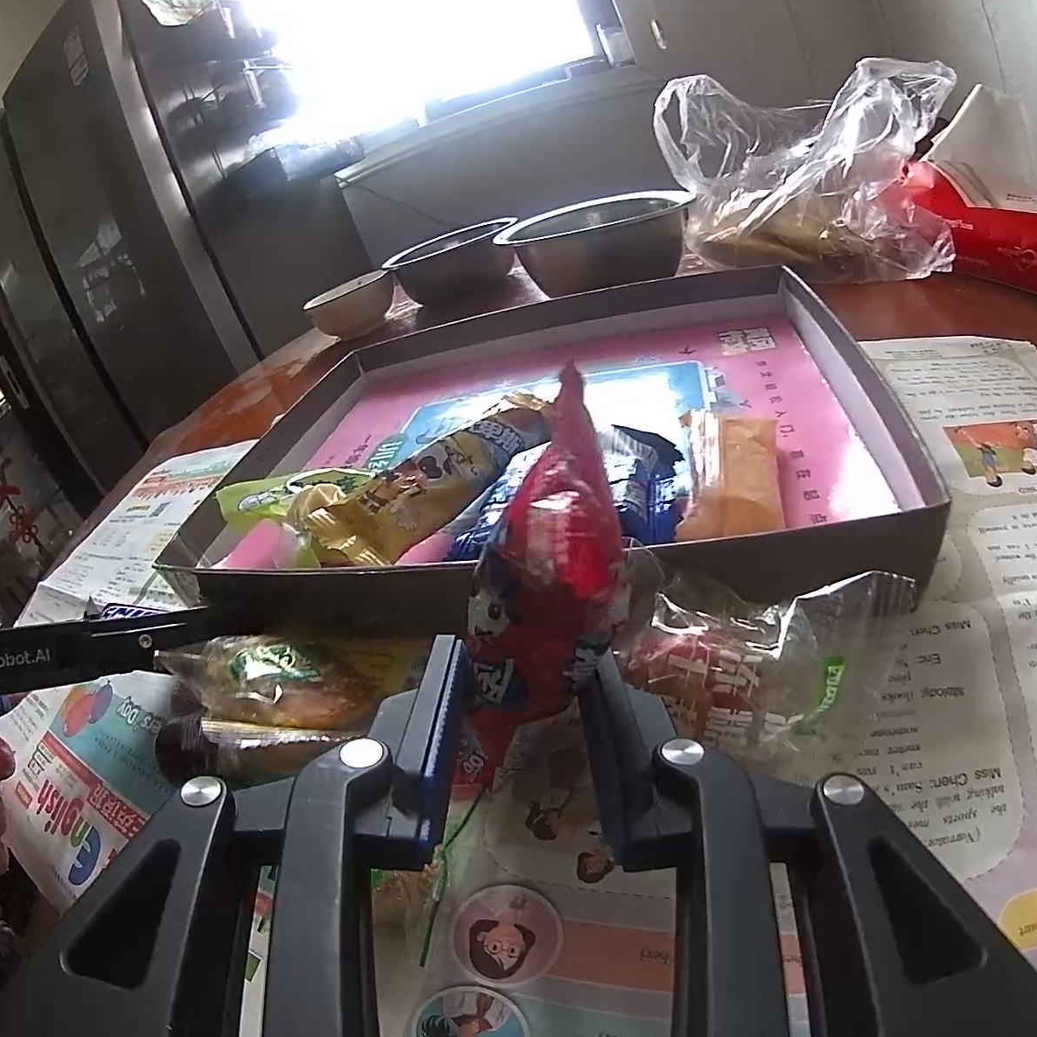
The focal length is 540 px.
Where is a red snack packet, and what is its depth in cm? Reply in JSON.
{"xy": [547, 608], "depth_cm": 9.4}
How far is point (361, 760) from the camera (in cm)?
7.5
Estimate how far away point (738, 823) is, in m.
0.06
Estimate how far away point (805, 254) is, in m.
0.33
